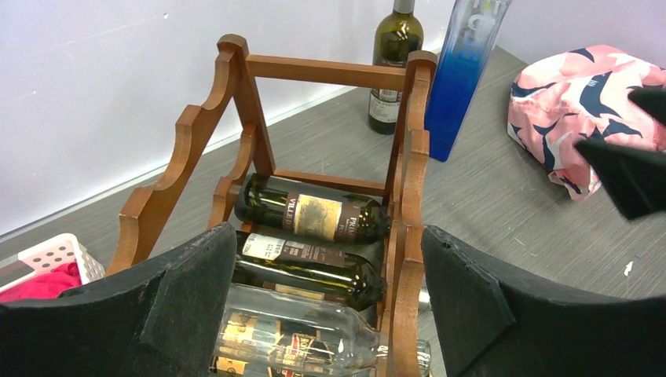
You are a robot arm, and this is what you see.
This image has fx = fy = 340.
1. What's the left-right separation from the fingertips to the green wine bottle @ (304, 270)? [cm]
Left 3.1 centimeters.
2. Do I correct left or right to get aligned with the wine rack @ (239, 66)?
Left.
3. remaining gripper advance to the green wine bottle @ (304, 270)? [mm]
Roughly 106 millimeters.
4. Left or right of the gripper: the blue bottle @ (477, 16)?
Right.
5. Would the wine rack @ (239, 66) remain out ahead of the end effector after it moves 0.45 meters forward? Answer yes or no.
No.
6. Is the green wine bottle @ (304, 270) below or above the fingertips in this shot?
Below.
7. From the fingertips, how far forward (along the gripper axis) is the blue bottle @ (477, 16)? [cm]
Roughly 34.0 centimeters.
